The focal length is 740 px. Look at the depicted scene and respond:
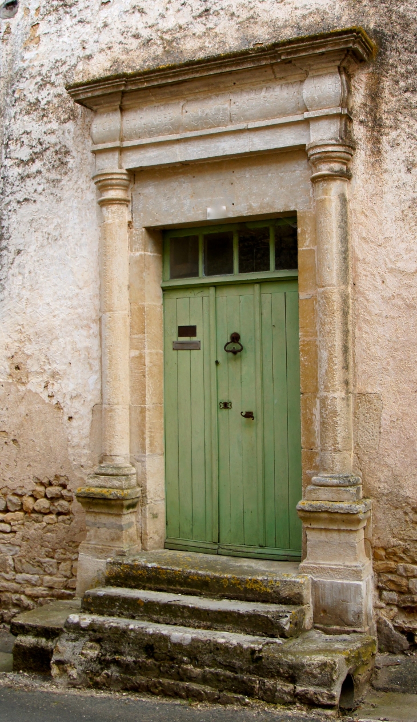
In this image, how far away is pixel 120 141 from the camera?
5.21 m

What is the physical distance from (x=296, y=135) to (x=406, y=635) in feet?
10.3

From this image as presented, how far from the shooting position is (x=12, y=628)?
4852 millimetres

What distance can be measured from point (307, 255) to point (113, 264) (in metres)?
1.41

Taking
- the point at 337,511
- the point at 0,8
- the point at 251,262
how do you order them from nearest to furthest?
1. the point at 337,511
2. the point at 251,262
3. the point at 0,8

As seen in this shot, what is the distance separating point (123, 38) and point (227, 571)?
3.81 meters

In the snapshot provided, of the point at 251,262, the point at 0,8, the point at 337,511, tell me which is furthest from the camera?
the point at 0,8

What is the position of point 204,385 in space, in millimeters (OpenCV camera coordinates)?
(-26, 172, 5230)

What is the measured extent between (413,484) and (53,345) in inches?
110

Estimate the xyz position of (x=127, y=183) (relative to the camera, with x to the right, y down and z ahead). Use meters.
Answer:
(-0.58, -1.27, 5.28)

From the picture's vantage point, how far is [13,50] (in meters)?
5.91

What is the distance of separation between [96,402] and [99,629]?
5.35 feet

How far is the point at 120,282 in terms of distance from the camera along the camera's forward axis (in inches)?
207

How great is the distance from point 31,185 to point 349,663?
4.08 m

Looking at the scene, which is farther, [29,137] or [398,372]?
[29,137]

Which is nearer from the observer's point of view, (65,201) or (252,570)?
(252,570)

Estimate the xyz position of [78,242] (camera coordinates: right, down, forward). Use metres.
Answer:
(-0.97, -0.89, 5.52)

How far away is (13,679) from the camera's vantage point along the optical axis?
4527mm

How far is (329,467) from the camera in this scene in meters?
4.48

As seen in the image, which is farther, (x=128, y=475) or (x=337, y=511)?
(x=128, y=475)

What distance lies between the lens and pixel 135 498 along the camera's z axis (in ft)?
16.8

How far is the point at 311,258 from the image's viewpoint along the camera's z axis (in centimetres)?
468

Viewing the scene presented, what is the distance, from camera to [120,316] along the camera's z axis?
523cm
